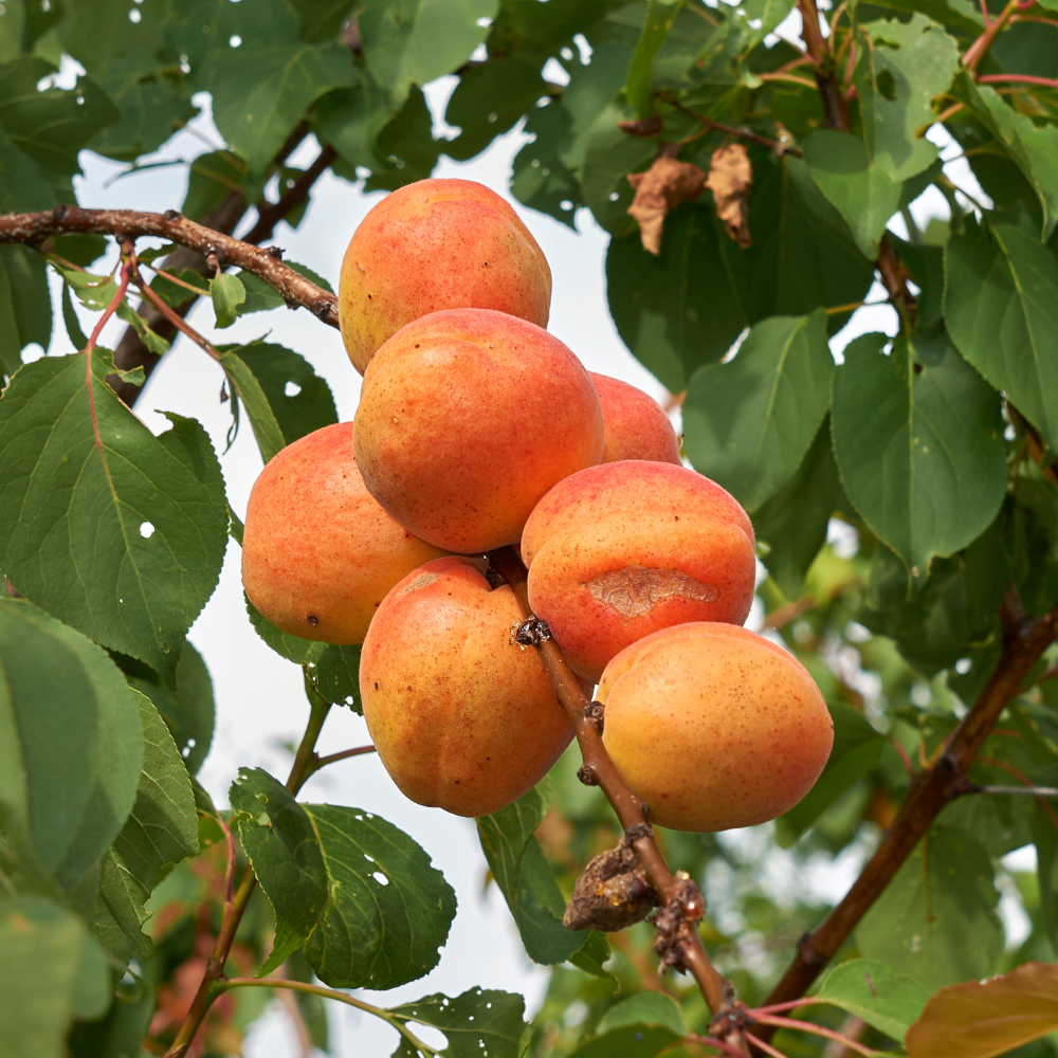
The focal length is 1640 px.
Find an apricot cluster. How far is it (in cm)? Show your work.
Position in the image: (549, 497)
Edge pixels: (343, 265), (718, 825)
Size in pixels = √((718 − 343)² + (825 − 265)²) = 674 px
Actual size ≈ 13.4 cm
Depth = focal length × actual size ÷ size in pixels = 1640 × 13.4 ÷ 674 = 32.6 cm
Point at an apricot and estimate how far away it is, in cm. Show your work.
Position in the image: (457, 691)
Edge pixels: (421, 566), (493, 809)
Size in pixels = √((493 − 421)² + (809 − 566)²) = 253 px
Actual size ≈ 5.1 cm
Depth = focal length × actual size ÷ size in pixels = 1640 × 5.1 ÷ 253 = 33.1 cm
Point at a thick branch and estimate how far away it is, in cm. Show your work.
Position in the image: (616, 788)
Edge pixels: (497, 551), (726, 1013)
Size in pixels = √((726 − 497)² + (1013 − 551)²) = 516 px
Actual size ≈ 9.2 cm
Depth = focal length × actual size ÷ size in pixels = 1640 × 9.2 ÷ 516 = 29.2 cm
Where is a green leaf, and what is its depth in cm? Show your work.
Position in the image: (146, 840)
Edge pixels: (119, 956), (161, 717)
Size in pixels = √((161 − 119)² + (956 − 717)²) = 243 px
Actual size ≈ 5.3 cm
Depth = focal length × actual size ÷ size in pixels = 1640 × 5.3 ÷ 243 = 35.8 cm
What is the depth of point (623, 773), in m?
0.294
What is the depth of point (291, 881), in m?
0.375
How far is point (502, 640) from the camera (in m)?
0.326
